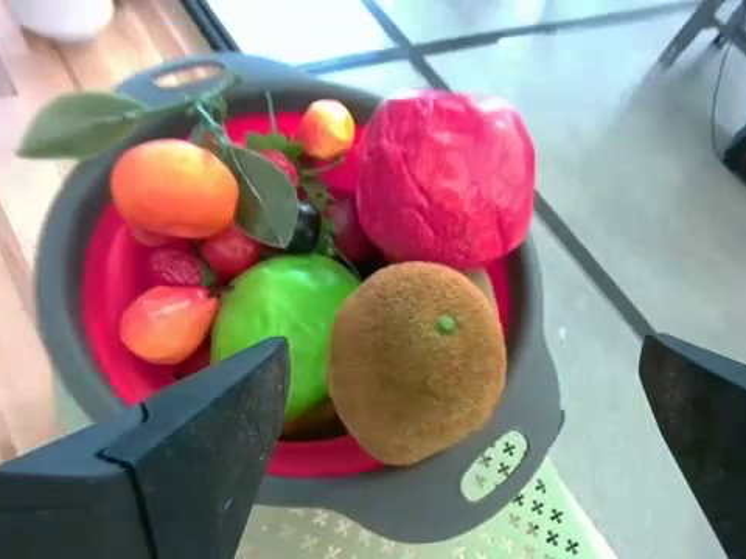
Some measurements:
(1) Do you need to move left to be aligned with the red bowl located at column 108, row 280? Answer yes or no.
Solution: Yes
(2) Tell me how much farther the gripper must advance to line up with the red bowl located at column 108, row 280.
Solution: 3.5in
